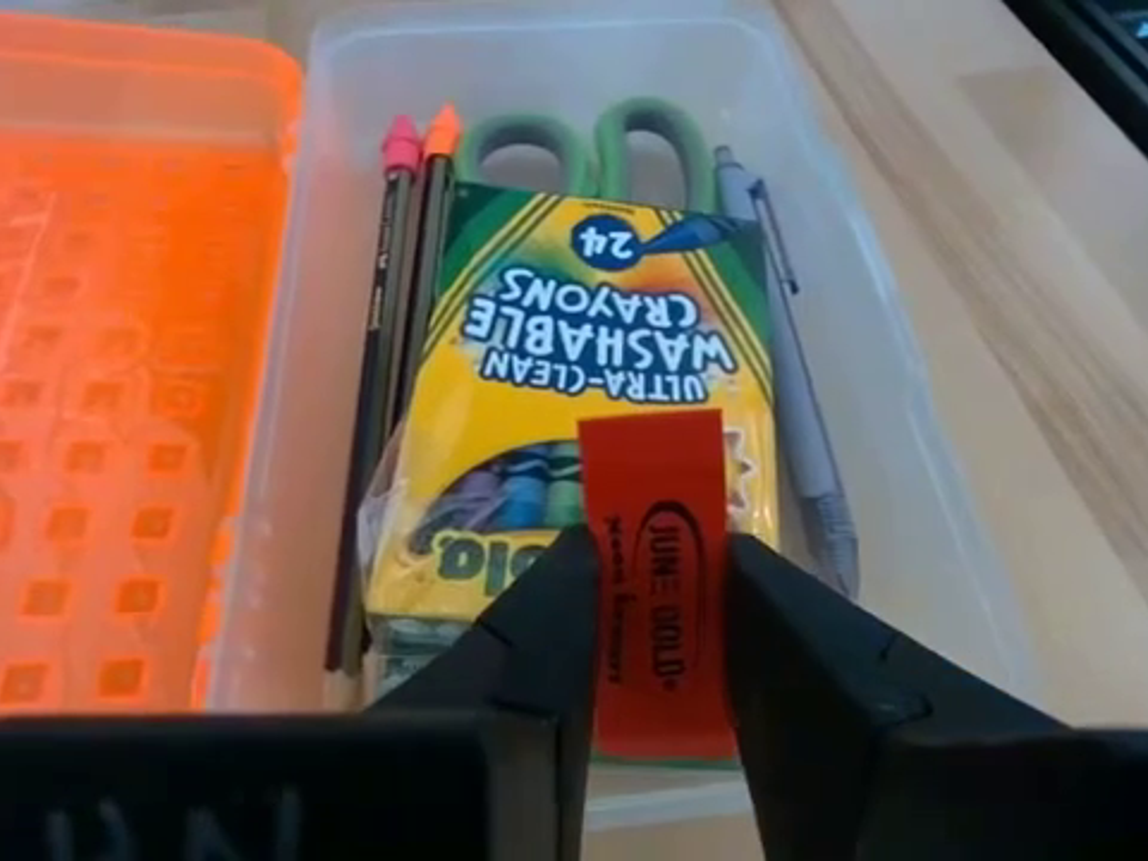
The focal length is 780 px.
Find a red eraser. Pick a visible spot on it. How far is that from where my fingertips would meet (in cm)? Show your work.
Where the fingertips would meet: pixel (666, 574), depth ≈ 11.0 cm
Red eraser: pixel (654, 575), depth ≈ 10.3 cm
Forward = object depth − fingertip depth = 10.3 − 11.0 = -0.7 cm
Right of the fingertips ≈ -0.2 cm
Down from the fingertips ≈ -0.1 cm
Straight-line distance = √(forward² + right² + down²) = √((-0.7)² + (-0.2)² + (-0.1)²) = 0.7 cm
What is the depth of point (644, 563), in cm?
10.2
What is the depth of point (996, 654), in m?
0.159
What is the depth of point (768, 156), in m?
0.227
